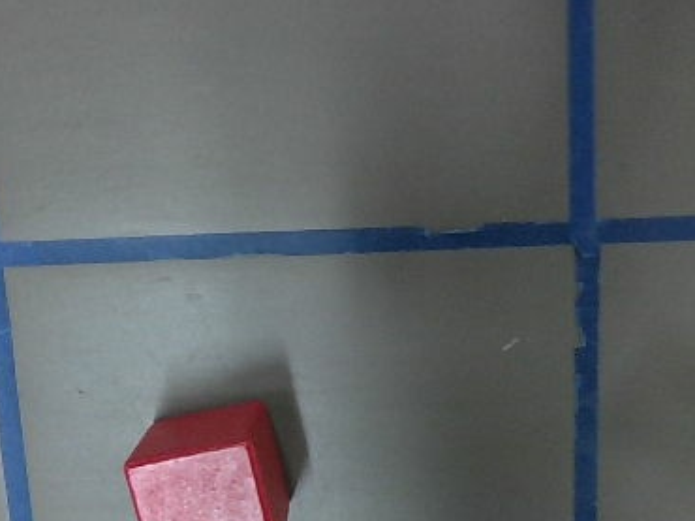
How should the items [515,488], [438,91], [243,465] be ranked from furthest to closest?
[515,488], [438,91], [243,465]

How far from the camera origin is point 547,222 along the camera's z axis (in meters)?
0.33

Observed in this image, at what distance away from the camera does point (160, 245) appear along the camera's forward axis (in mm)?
326

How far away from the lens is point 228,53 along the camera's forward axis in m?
0.32

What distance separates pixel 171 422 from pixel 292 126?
0.12 m

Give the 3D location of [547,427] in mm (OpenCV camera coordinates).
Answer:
(79, 66, 339)

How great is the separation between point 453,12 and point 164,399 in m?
0.18

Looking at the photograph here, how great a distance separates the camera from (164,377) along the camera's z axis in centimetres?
33.5

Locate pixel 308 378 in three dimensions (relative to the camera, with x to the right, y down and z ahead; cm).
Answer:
(-1.5, 4.6, 33.6)

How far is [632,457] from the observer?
34.2 cm

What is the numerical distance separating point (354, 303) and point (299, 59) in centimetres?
9.1

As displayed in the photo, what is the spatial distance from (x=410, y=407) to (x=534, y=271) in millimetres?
70

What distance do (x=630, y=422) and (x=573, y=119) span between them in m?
0.12

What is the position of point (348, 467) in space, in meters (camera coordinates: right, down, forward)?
(0.000, 0.082, 0.342)

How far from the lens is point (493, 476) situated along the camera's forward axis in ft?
1.12

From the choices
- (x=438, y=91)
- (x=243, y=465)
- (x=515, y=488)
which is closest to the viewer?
(x=243, y=465)

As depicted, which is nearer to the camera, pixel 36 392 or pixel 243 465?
pixel 243 465

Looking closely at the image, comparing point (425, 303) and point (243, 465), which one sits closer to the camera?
point (243, 465)

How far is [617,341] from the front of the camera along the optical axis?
13.14 inches

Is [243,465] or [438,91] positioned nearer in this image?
[243,465]

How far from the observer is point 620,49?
1.036ft

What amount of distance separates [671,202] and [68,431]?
0.810 ft

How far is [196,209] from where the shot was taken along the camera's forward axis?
32.4 centimetres
